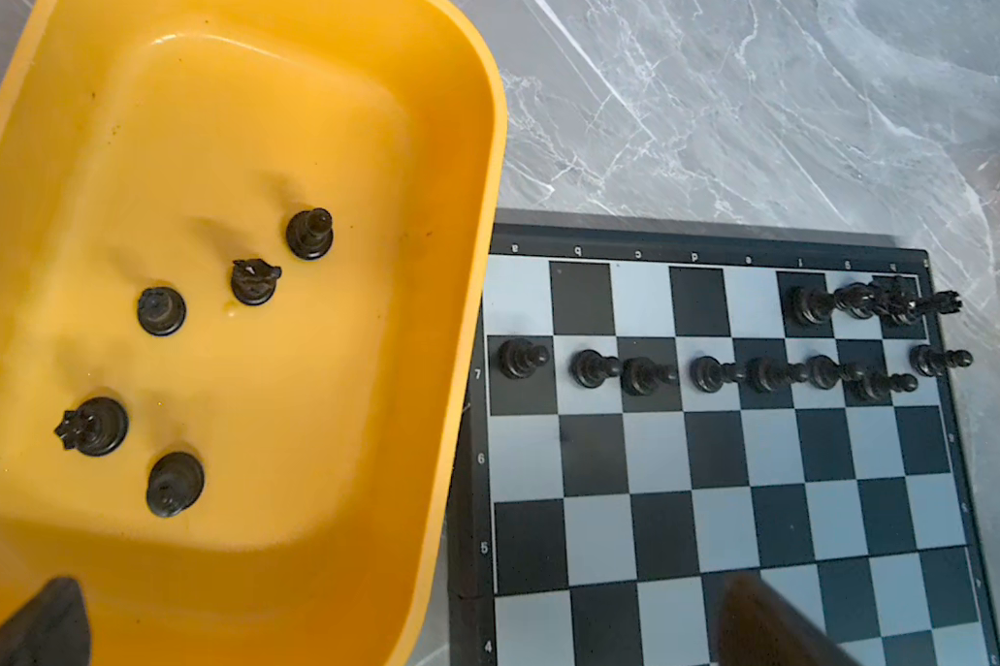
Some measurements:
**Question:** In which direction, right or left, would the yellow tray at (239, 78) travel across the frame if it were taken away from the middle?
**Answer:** left

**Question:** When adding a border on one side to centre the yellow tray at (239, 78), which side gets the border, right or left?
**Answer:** left

